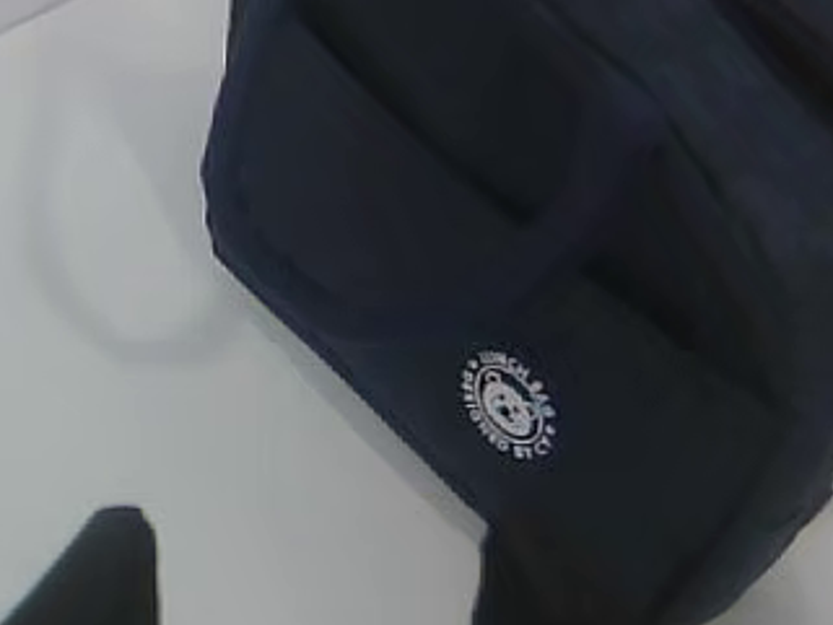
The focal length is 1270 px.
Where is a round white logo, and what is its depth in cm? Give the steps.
Position in the image: (507, 403)
Endpoints: (467, 363), (551, 447)
Size in pixels = √((551 − 467)² + (447 − 363)²) = 119 px
Real size ≈ 3.4 cm
Distance = focal length × real size ÷ size in pixels = 1270 × 3.4 ÷ 119 = 36.3 cm
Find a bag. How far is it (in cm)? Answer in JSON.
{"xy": [616, 107], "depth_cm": 29.5}
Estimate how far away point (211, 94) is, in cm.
55.7
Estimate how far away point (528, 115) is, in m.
0.32
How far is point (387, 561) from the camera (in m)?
0.42
